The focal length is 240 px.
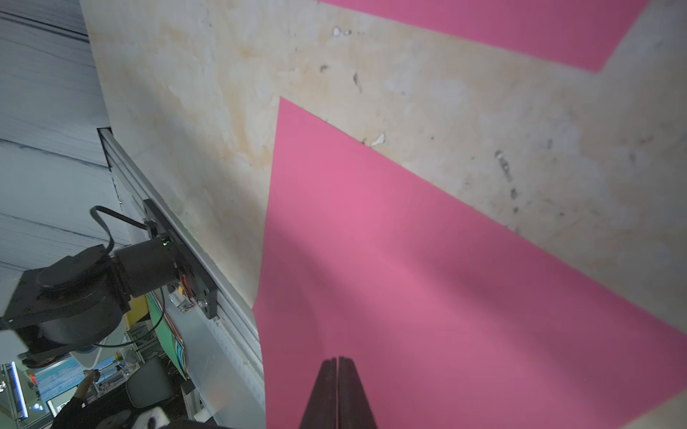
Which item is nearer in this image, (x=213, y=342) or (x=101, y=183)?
(x=213, y=342)

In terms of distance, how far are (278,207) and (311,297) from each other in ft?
0.23

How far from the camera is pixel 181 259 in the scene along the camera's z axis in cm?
33.2

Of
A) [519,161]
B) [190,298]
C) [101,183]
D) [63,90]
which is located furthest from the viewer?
[101,183]

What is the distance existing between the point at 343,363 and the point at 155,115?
0.33 m

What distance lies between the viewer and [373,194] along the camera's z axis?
12.1cm

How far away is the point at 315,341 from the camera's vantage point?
7.91 inches

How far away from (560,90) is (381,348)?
141 millimetres

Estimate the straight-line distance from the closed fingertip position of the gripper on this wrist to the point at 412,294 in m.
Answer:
0.05

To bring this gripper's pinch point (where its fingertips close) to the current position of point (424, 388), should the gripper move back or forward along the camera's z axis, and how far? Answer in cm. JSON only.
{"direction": "forward", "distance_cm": 4.3}

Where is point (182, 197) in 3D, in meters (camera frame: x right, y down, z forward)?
(-0.197, -0.035, 0.303)

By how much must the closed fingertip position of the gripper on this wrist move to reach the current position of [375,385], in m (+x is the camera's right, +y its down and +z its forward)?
(0.025, 0.052, 0.071)

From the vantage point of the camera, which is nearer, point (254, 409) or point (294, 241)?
point (294, 241)

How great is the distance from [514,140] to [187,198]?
32.2cm

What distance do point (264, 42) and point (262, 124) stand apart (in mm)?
43

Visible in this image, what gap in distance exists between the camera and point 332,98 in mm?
119

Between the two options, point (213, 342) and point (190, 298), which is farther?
point (213, 342)

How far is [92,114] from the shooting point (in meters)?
0.42

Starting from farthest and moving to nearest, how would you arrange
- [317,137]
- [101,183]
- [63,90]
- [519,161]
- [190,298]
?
[101,183], [63,90], [190,298], [317,137], [519,161]

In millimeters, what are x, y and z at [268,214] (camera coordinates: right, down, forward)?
(-55, -9, 188)

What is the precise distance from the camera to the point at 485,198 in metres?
0.09

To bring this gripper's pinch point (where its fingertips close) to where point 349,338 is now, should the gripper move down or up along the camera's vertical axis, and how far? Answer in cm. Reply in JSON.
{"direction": "down", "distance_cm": 2.2}

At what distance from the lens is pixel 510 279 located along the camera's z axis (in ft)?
0.31

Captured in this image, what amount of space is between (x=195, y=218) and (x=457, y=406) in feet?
1.01

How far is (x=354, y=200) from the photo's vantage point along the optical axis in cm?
13.0

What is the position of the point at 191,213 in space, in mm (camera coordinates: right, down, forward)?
(-182, -15, 298)

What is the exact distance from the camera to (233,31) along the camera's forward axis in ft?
0.50
